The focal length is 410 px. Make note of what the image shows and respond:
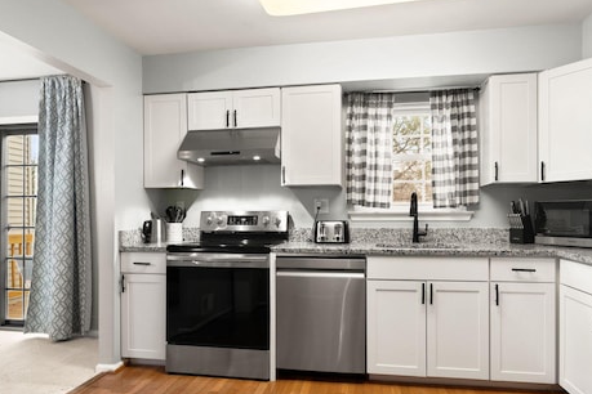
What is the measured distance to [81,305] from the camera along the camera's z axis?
3889mm

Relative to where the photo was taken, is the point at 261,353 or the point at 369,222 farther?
the point at 369,222

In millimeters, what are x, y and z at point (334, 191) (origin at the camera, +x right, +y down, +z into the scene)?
(333, -45, 3551)

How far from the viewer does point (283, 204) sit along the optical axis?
361 cm

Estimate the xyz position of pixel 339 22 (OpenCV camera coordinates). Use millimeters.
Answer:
(305, -1206, 2934)

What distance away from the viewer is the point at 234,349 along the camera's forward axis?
9.57 feet

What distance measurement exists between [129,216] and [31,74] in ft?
6.36

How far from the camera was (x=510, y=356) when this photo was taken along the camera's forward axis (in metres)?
2.62

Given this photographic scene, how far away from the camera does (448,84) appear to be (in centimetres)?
330

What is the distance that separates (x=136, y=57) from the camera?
138 inches

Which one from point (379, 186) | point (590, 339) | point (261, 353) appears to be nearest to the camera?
point (590, 339)

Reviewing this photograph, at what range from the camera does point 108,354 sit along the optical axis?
3.09 m

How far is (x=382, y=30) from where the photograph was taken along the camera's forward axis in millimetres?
3055

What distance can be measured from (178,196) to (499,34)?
2921 mm

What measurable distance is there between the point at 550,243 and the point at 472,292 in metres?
0.66

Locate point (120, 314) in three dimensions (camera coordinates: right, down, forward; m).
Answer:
(-1.36, 0.92, 3.18)

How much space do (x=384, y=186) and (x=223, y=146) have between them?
1.35 meters

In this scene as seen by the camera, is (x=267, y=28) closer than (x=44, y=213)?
Yes

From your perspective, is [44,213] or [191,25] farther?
[44,213]

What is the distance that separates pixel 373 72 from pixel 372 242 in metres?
1.35

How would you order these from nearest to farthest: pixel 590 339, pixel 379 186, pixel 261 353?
pixel 590 339
pixel 261 353
pixel 379 186

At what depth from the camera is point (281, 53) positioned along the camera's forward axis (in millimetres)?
3333

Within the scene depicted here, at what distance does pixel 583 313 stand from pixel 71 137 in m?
4.24
